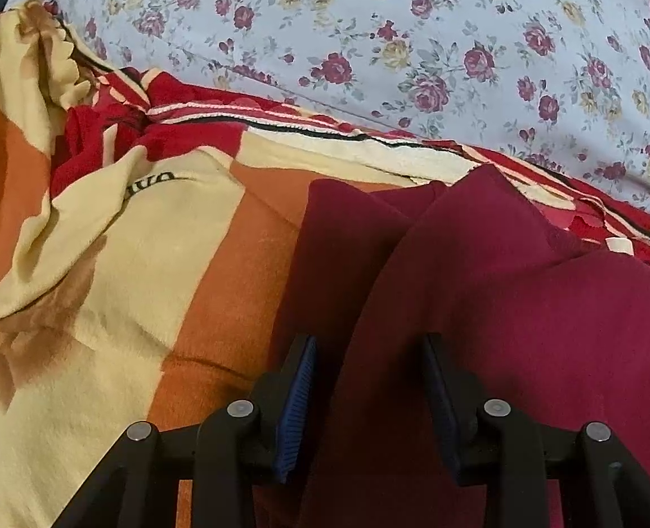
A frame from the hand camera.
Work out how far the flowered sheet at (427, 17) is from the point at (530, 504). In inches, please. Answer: It comes to 11.3 inches.
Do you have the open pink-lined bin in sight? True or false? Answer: false
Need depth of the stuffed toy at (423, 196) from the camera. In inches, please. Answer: I can't find the stuffed toy in this picture.
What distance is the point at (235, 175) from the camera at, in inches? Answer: That's 8.5 inches.
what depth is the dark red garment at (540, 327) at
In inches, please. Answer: Approximately 4.7 inches.
